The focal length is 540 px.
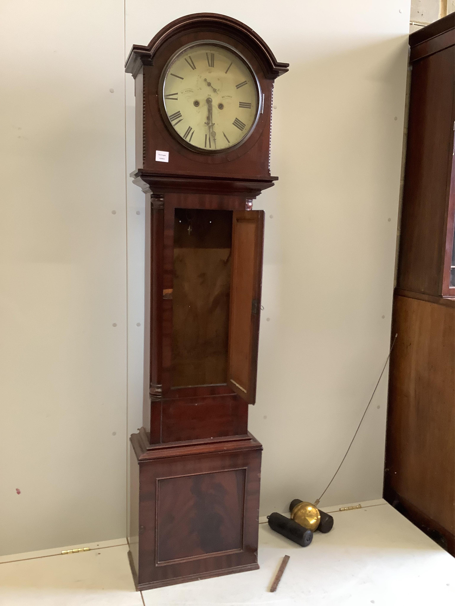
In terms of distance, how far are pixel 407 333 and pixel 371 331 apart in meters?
0.16

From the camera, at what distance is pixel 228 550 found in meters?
1.96

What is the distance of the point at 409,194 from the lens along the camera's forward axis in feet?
7.70

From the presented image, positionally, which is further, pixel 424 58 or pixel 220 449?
pixel 424 58

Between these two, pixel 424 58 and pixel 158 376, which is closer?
pixel 158 376

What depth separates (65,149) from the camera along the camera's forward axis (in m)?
1.89

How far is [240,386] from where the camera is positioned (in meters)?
1.82

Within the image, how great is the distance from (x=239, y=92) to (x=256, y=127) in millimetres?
119

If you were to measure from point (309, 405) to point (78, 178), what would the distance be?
1.33m

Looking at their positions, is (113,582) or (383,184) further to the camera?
(383,184)

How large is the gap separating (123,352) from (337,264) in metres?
0.97

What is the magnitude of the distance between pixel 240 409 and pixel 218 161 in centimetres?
87

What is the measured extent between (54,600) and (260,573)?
0.72 m

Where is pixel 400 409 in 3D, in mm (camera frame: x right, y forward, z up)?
(783, 2430, -482)

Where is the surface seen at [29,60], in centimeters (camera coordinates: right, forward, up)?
(-67, 181, 82)

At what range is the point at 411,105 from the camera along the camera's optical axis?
7.60ft

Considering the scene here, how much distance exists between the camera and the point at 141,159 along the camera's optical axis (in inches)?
65.5

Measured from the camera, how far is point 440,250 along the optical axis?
2.16m

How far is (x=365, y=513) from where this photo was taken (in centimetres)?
239

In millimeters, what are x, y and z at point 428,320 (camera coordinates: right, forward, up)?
(841, 2242, -74)

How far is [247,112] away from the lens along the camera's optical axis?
1704 mm
